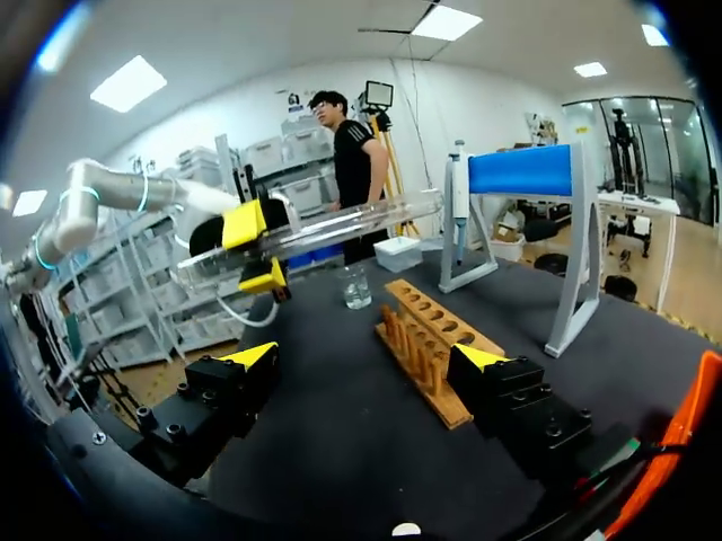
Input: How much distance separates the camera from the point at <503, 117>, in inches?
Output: ~108.2 inches.
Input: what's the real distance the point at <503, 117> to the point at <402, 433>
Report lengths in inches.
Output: ~162.5 inches.
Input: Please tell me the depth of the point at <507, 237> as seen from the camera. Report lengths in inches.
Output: ~81.5 inches.
